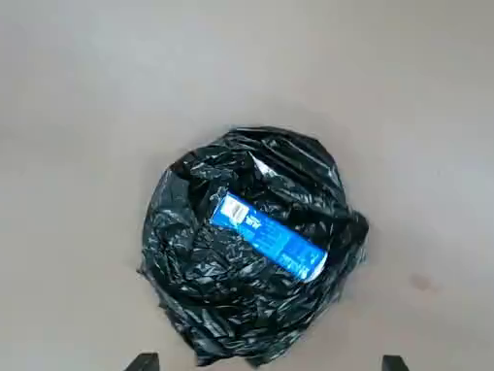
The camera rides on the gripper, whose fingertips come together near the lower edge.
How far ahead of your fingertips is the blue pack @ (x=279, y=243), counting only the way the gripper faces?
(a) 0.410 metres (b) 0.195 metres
a
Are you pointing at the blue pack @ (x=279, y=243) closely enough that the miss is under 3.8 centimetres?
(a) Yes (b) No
a
